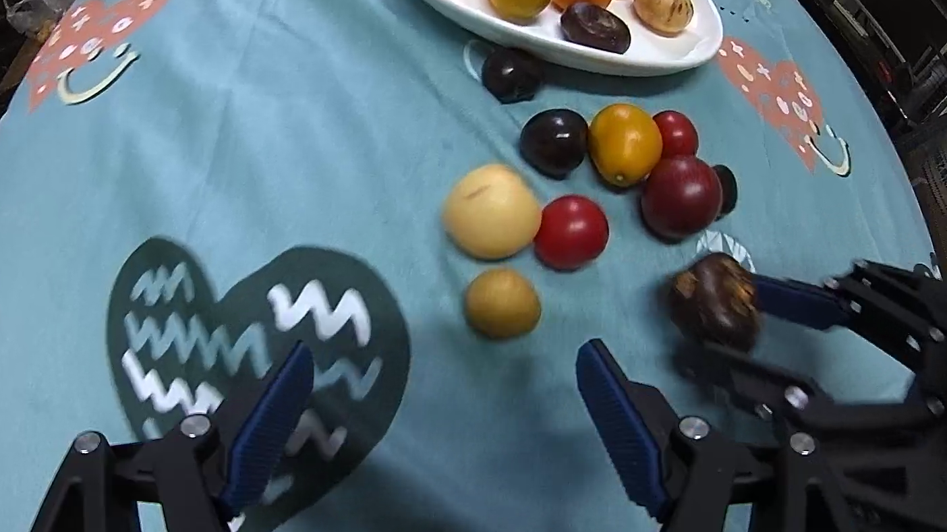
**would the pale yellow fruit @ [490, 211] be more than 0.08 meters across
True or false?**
False

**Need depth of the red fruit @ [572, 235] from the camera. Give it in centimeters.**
15.9 centimeters

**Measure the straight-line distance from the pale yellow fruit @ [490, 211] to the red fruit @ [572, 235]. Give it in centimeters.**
3.7 centimeters

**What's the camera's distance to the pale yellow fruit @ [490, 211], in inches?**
5.9 inches

